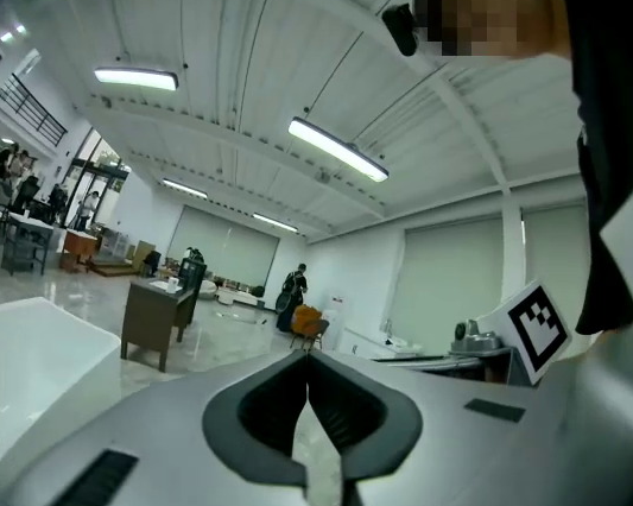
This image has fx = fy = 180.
Judging by eye, the surface at (206,183) is 3.64 metres from the camera.
In camera coordinates, the surface at (169,198) has a depth of 4.07 metres.
The actual distance between the surface at (169,198) and the surface at (425,334) is close to 6.49 metres.
The surface at (342,208) and the surface at (378,201) are 0.85 metres apart.
From where the picture was taken, the surface at (342,208) is about 3.70 metres away.
The estimated depth of the surface at (352,336) from the camera is 2.43 metres.
